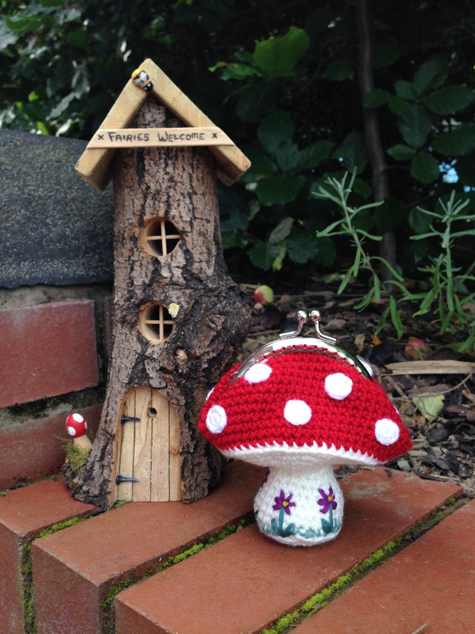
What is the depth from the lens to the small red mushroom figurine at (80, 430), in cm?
43.5
